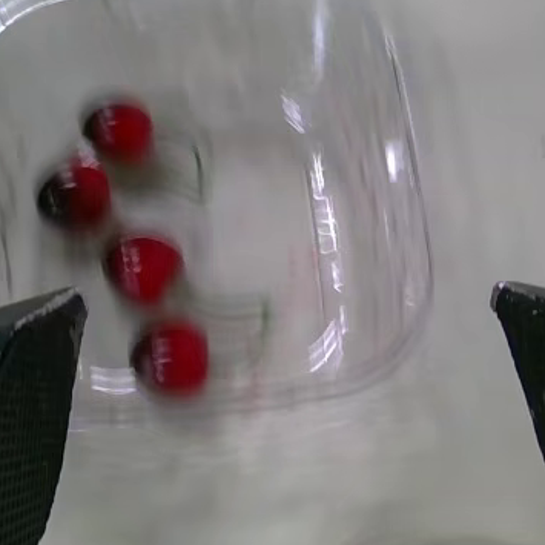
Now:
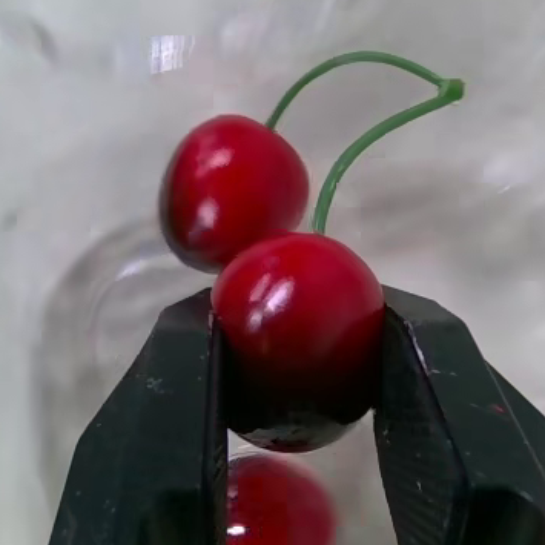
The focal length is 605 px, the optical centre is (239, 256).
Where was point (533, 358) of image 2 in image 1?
[317, 218]
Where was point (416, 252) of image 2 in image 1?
[268, 162]
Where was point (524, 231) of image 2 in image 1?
[322, 159]
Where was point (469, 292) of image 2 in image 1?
[291, 185]
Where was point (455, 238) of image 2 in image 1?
[288, 158]
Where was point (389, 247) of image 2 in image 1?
[254, 158]
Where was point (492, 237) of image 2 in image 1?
[306, 160]
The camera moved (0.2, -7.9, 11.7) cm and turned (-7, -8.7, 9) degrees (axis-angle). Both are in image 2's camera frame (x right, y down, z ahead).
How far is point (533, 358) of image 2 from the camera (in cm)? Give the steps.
Same point in image 1: (317, 218)
Lens distortion: small
Corrected for the turn = (317, 218) rotated by (7, 8.7, -9) degrees = (402, 121)
Disparity in y = 121 - 358 = -237 px
Pixels from centre = 121 - 256 = -135 px
Depth = (focal length * move down - pixels from centre * move ahead) / disparity = (605 * (-7.9) - (-135) * 11.7) / (-237) = (-4779.5 - (-1579.5)) / (-237) = -3200 / (-237) = 13.5 cm
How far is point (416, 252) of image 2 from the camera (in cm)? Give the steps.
Same point in image 1: (268, 162)
Lens distortion: small
Corrected for the turn = (268, 162) rotated by (7, 8.7, -9) degrees = (341, 71)
Disparity in y = 71 - 252 = -181 px
Pixels from centre = 71 - 256 = -185 px
Depth = (focal length * move down - pixels from centre * move ahead) / disparity = (605 * (-7.9) - (-185) * 11.7) / (-181) = (-4779.5 - (-2164.5)) / (-181) = -2615 / (-181) = 14.4 cm
